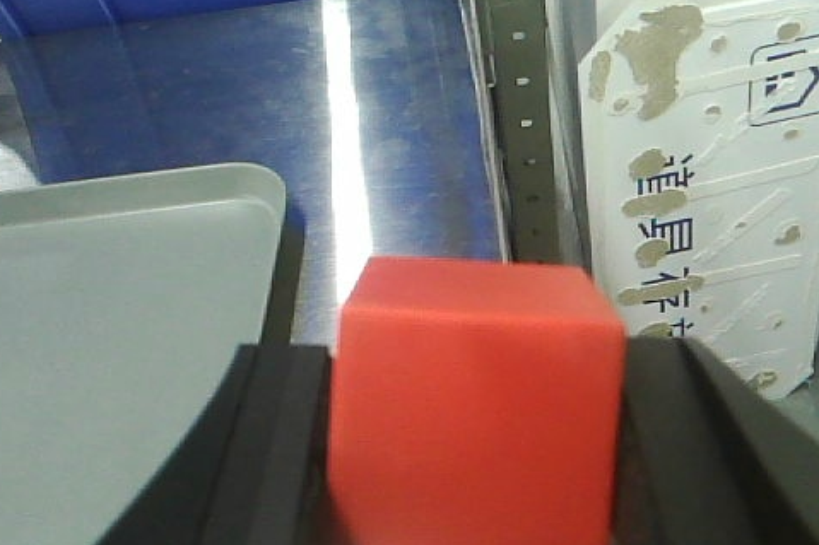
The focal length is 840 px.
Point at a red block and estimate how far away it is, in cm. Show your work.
Location: (476, 457)
Endpoints: (330, 417), (618, 435)
Apparent size = √((618 - 330)² + (435 - 417)²) = 289 px
Actual size ≈ 3.2 cm
Depth = focal length · actual size / apparent size = 840 · 3.2 / 289 = 9.3 cm
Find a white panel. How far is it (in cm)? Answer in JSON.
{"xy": [741, 200], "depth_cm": 99.3}
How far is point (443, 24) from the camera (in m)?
0.53
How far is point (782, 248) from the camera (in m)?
1.05
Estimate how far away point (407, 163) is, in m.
0.43
